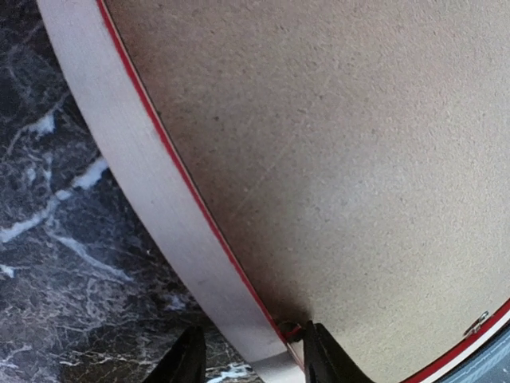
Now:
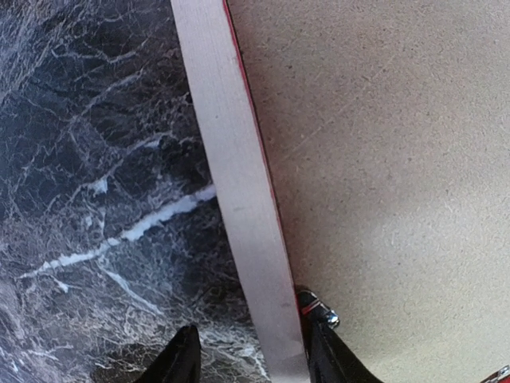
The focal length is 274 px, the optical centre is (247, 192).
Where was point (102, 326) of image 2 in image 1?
[60, 312]
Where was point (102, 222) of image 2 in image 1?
[48, 171]
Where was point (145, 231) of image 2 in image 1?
[103, 173]
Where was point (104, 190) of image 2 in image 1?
[50, 128]
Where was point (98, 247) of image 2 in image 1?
[45, 207]
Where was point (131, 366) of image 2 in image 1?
[102, 356]
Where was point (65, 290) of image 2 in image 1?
[11, 275]
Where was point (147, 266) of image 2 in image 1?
[107, 218]
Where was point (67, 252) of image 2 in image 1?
[7, 223]
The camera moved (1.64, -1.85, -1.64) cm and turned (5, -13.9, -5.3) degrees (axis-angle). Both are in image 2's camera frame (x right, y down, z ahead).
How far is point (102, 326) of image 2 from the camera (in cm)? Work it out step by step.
In image 1: (60, 312)
Lens distortion: too large to triangulate
Depth by eye ≈ 12.6 cm
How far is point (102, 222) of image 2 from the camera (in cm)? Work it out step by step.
In image 1: (48, 171)
Lens distortion: too large to triangulate
Depth by eye ≈ 11.0 cm
